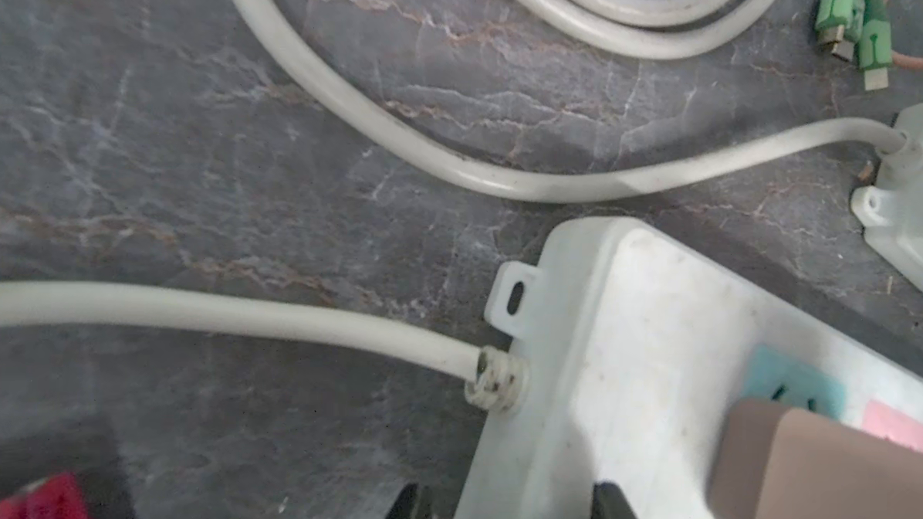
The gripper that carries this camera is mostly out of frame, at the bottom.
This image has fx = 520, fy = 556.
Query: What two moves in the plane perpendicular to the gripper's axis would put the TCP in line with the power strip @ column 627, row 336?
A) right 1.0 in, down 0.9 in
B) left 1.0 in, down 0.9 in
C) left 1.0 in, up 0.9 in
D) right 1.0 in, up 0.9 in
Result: D) right 1.0 in, up 0.9 in
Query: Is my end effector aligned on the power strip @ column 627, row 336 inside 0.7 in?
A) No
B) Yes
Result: A) No
